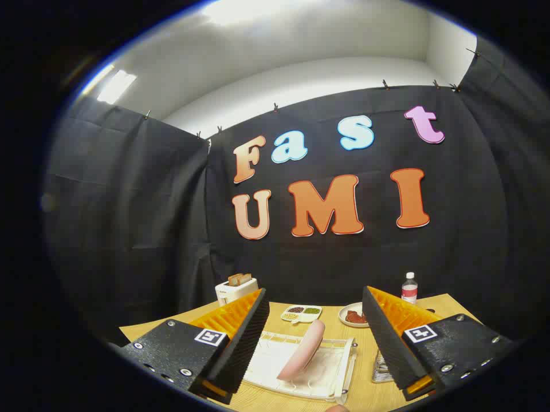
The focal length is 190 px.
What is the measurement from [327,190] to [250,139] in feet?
2.11

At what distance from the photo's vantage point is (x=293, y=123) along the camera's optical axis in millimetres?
989

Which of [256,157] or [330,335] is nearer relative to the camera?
[330,335]

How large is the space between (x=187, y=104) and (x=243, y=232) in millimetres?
2148

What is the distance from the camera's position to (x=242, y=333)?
0.08 metres

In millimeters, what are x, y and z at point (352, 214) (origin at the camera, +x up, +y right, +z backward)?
(-40, 334, -762)

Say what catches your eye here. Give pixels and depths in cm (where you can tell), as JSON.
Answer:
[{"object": "water bottle", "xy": [409, 288]}, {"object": "toaster", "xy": [234, 288], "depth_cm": 65.6}, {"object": "white dish rack", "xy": [336, 365]}, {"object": "pink plate", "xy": [302, 357]}, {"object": "wire basket", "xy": [381, 369]}, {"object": "table", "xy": [445, 306], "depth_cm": 37.3}]

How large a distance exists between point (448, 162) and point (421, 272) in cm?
59.3

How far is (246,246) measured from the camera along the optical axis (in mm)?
1020

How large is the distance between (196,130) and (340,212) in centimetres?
157.1

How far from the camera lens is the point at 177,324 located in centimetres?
7.2

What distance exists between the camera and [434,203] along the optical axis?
22.99 inches

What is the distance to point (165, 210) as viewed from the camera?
983 millimetres

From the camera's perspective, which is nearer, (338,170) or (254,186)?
(338,170)

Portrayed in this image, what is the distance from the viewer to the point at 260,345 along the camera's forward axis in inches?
15.87

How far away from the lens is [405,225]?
64.2 centimetres

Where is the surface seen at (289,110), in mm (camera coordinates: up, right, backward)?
(685, 55, -1029)

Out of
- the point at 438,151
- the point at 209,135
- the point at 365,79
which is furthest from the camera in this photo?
the point at 209,135
